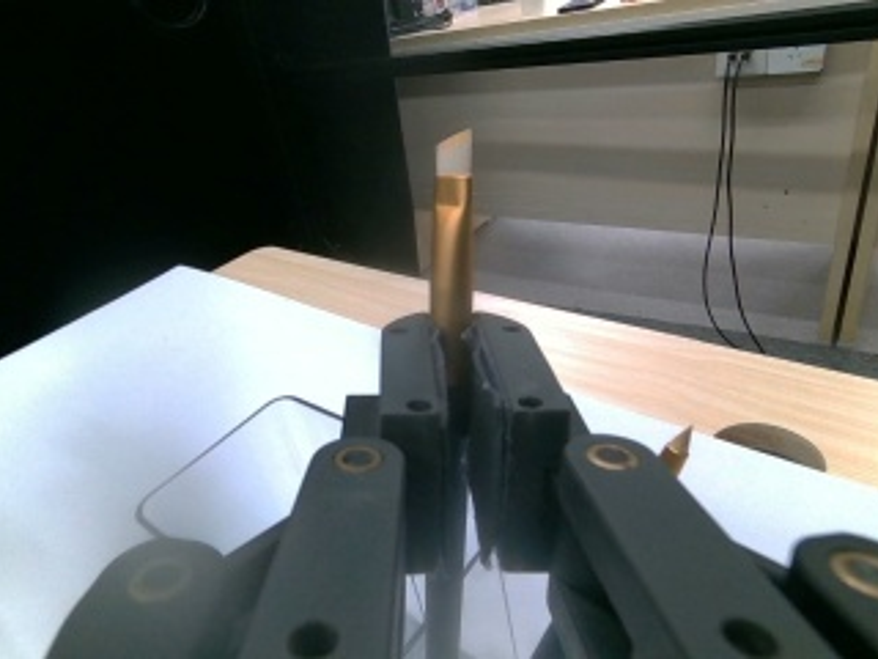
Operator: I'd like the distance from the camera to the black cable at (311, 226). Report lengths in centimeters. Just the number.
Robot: 165.7
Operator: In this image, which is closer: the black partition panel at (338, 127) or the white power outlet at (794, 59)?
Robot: white power outlet
